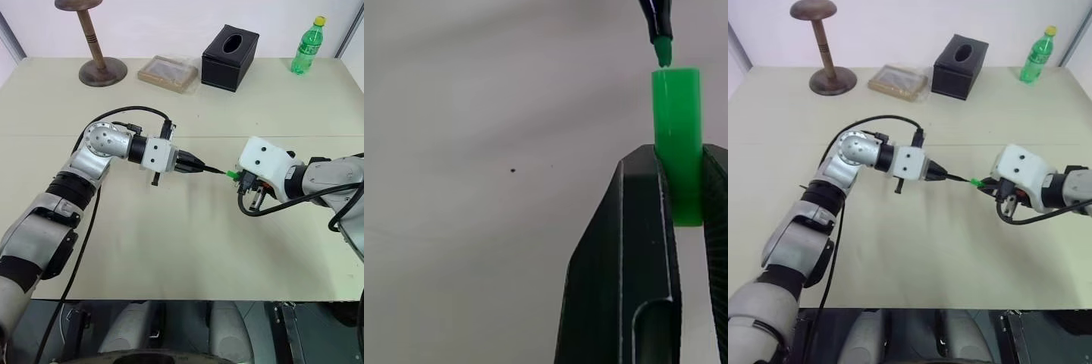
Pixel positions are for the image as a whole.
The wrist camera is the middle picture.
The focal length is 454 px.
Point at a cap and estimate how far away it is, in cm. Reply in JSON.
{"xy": [679, 127], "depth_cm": 9.5}
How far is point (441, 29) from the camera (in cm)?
19.4
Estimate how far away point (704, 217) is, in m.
0.091
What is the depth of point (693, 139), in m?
0.094
